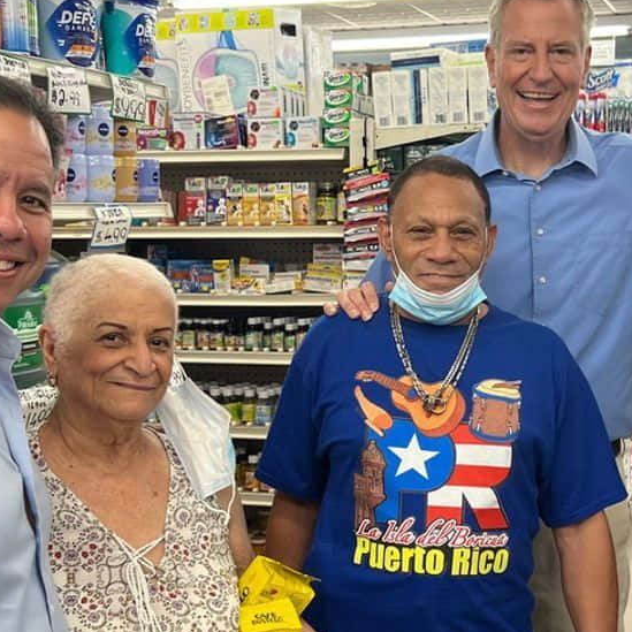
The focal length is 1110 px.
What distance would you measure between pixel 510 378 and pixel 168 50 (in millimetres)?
4774

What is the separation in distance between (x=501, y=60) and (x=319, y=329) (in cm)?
83

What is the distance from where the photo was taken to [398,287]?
7.05 feet

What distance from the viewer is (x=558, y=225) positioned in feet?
8.38

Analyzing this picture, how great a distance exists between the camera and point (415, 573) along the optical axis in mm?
2015

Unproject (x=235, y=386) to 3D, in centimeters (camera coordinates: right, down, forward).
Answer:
(-46, 40, 641)

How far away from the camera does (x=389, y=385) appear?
2.09 meters

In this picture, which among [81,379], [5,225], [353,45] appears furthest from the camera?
[353,45]

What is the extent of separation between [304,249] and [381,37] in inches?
411

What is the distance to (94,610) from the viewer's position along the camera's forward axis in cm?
177

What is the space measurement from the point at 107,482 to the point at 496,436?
0.70 m

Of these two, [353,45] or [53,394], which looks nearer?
[53,394]

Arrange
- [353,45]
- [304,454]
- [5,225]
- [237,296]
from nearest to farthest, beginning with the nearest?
1. [5,225]
2. [304,454]
3. [237,296]
4. [353,45]

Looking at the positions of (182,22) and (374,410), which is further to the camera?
(182,22)

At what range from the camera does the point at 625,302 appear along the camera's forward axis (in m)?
2.54

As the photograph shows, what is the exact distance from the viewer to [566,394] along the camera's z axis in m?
2.11

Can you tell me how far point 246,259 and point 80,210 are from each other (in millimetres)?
3875

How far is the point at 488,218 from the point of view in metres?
2.21

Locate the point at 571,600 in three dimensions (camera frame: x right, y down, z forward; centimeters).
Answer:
(50, 56, 218)

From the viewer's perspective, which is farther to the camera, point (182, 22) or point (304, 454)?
point (182, 22)

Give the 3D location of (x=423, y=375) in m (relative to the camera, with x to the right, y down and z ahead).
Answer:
(0.20, 0.11, 2.09)

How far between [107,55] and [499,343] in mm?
1335

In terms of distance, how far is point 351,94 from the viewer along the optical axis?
5783 mm
